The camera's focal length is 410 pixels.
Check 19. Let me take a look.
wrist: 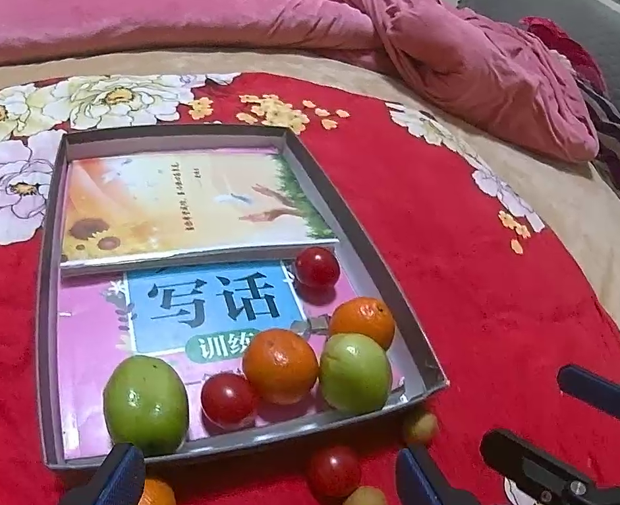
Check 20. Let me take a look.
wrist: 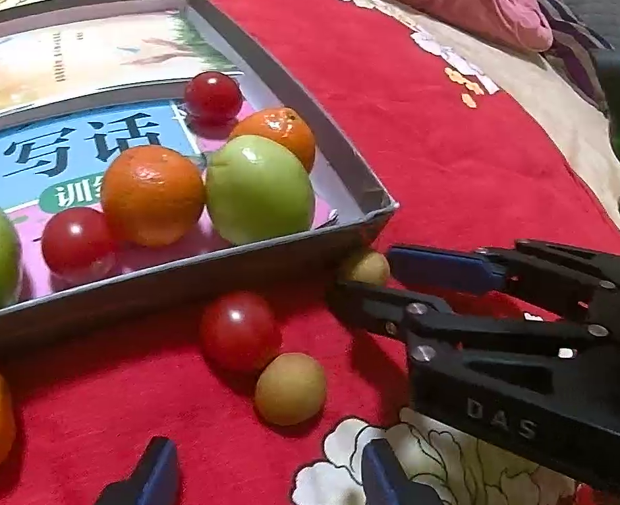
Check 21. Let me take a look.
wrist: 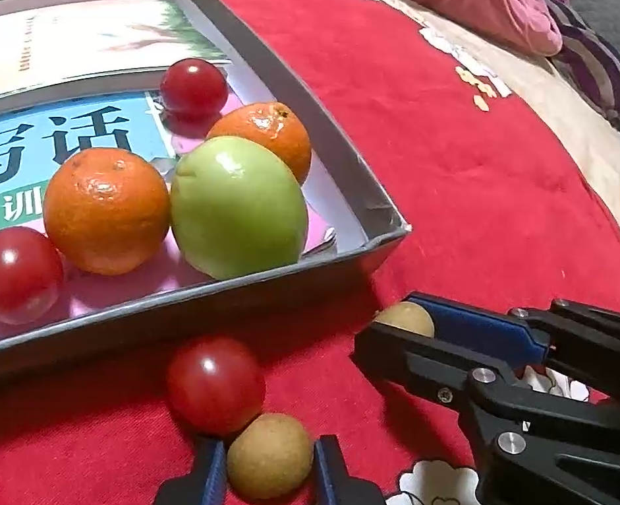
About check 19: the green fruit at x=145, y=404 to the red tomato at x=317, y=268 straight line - 152 millimeters
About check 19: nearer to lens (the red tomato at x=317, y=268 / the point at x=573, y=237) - the red tomato at x=317, y=268
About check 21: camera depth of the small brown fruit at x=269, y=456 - 102 millimeters
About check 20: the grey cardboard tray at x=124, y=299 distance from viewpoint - 124 millimeters
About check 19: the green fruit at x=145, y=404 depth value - 162 millimeters
